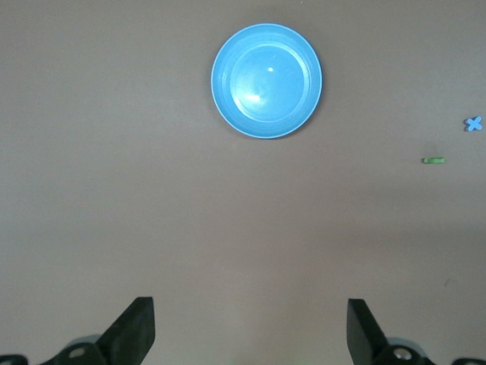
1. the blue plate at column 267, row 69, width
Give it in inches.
7.8 inches
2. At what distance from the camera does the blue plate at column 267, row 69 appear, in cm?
60.2 centimetres
